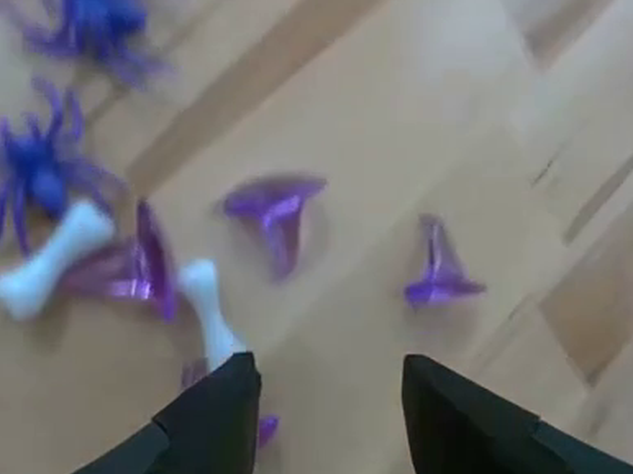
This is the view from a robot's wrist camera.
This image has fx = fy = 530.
### If a hand at the photo's centre retreats from the purple spider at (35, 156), does it go right or left?
Right.

### If the purple spider were nudged toward the picture's centre line, which way would it travel, left or right?
Right.

